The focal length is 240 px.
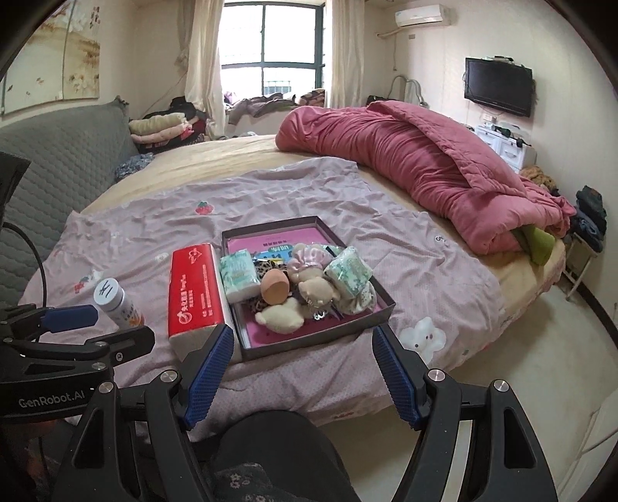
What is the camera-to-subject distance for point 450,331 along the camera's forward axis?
13.33 inches

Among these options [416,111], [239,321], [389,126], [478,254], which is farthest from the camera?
[389,126]

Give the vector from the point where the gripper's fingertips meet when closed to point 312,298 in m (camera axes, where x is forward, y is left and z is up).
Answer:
(0.176, -0.009, -0.007)

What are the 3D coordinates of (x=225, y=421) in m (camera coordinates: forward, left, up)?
(0.252, 0.104, -0.208)

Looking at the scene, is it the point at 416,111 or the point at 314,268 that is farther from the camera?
the point at 416,111

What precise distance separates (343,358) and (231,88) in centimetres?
382.9

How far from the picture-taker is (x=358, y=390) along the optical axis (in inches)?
11.30

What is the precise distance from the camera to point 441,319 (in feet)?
1.144

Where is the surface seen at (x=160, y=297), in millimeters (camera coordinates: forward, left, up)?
(383, 268, -61)

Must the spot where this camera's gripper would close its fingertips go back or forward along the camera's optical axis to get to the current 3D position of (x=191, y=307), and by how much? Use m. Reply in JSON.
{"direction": "forward", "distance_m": 0.128}

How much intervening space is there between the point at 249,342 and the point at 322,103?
3309 millimetres

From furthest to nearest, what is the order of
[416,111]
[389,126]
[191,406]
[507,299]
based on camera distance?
[389,126] → [416,111] → [507,299] → [191,406]

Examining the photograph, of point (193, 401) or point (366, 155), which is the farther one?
point (366, 155)

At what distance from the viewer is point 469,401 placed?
0.063 meters

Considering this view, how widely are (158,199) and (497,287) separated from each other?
1016mm

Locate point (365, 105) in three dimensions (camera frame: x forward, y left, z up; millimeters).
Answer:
(2859, -896, 2330)

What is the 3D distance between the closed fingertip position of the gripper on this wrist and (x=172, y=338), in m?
0.181

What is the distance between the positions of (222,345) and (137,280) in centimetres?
43.7

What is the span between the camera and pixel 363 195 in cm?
72.2

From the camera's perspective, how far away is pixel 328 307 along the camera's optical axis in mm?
316

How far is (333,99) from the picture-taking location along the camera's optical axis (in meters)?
2.596

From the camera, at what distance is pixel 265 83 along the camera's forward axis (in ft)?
9.381

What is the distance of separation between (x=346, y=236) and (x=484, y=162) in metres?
0.436

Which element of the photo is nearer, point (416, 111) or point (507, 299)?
point (507, 299)

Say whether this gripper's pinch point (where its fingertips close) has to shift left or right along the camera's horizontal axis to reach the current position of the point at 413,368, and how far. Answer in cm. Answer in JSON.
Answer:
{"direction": "right", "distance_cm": 4.3}

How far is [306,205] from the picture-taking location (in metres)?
0.641

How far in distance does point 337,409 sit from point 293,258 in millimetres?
232
